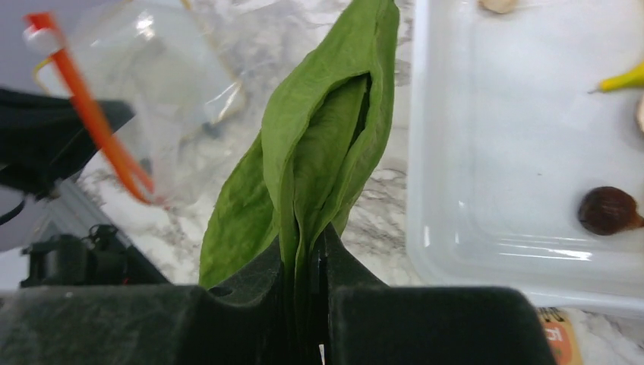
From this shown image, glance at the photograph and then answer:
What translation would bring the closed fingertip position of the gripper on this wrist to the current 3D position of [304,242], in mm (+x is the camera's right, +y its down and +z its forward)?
(0, 1, -37)

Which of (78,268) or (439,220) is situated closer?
(439,220)

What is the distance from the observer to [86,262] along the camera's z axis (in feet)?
1.66

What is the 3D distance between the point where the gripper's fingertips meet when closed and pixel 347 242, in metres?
0.32

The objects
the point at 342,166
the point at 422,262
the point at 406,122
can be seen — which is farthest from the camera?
the point at 406,122

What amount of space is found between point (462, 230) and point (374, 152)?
31.1 cm

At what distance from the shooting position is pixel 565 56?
15.80 inches

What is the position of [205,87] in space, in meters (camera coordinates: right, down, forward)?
(-0.192, -0.157, 0.530)

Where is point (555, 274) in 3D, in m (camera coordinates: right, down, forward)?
(0.254, 0.098, 0.358)

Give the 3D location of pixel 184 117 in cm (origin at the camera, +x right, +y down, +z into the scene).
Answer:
(-23.7, -11.4, 55.7)

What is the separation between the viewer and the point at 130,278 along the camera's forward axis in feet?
1.88

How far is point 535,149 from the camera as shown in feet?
1.29

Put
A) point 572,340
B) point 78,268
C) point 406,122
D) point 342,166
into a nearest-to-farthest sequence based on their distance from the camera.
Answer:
point 342,166 < point 572,340 < point 406,122 < point 78,268

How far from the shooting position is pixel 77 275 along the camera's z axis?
487 mm

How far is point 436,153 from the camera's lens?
1.434ft

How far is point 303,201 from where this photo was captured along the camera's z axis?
120 millimetres

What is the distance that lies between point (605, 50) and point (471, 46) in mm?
150

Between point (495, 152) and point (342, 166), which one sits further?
point (495, 152)

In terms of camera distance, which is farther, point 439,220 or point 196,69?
point 196,69

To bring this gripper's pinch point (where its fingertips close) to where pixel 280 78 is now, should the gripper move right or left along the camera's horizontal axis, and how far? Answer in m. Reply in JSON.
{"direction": "left", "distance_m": 0.067}

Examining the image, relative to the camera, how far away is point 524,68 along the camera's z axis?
0.42m

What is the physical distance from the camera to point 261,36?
23.36 inches

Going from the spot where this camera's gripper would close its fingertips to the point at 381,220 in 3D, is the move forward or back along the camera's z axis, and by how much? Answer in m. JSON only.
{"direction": "forward", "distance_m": 0.296}

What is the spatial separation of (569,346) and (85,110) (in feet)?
1.65

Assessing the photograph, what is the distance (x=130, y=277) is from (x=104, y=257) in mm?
55

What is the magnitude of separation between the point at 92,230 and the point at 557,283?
74.3 centimetres

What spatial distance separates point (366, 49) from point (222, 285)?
108mm
